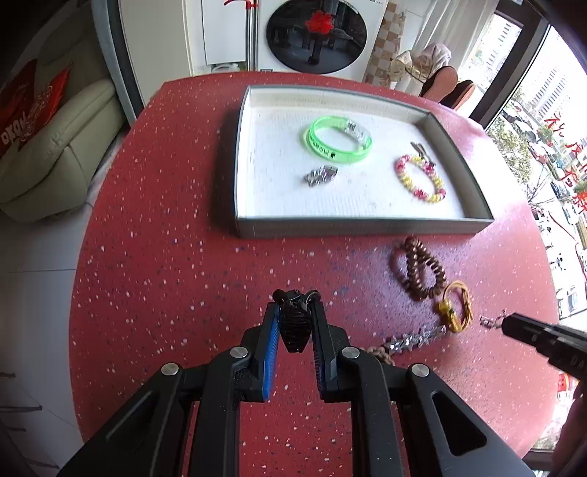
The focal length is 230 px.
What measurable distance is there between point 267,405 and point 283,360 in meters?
0.038

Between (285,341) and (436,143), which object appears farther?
(436,143)

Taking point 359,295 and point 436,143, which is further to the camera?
point 436,143

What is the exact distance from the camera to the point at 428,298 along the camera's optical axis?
18.4 cm

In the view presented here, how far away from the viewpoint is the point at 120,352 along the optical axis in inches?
5.38

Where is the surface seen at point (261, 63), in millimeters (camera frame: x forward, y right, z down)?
(851, -176, -951)

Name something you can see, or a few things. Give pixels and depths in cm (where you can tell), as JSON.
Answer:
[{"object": "red speckled table", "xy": [165, 257], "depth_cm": 17.4}, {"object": "grey tray", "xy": [363, 224], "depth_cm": 17.5}, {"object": "brown bead bracelet", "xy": [418, 268]}, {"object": "dark ridged pendant", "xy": [294, 328], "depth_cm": 11.3}, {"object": "pink-and-yellow bead bracelet", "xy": [420, 178]}, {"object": "green bangle", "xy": [336, 141]}]

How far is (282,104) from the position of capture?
0.855 feet

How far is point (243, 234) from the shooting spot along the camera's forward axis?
17.5 centimetres

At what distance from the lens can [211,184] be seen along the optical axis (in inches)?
8.12

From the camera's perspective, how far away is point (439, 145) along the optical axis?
266mm

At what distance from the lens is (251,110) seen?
25.4 cm

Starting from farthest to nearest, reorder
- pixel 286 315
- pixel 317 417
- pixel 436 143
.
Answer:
pixel 436 143, pixel 317 417, pixel 286 315

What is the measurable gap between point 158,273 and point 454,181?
0.364 metres

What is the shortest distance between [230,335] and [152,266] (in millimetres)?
92

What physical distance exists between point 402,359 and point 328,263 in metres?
0.106

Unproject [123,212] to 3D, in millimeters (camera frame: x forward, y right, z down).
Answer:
(186, -183, -40)

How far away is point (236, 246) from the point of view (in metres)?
0.184
